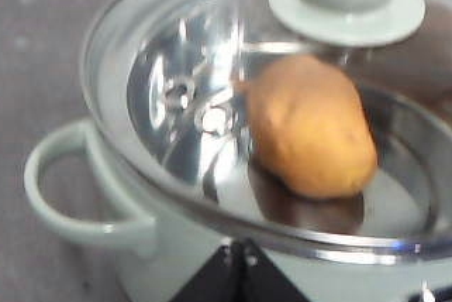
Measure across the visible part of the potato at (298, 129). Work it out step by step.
Physical size ≈ 6.1 cm
Edges: (254, 138), (363, 117)
Size in pixels = √((363 - 254)² + (138 - 117)²) = 111 px
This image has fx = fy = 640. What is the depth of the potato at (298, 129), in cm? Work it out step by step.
Depth = focal length × physical size / size in pixels = 640 × 6.1 / 111 = 35.2 cm
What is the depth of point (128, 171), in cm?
25.8
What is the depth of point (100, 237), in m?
0.26
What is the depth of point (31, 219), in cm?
40.5
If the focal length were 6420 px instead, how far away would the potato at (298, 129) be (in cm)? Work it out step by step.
Depth = focal length × physical size / size in pixels = 6420 × 6.1 / 111 = 352.8 cm
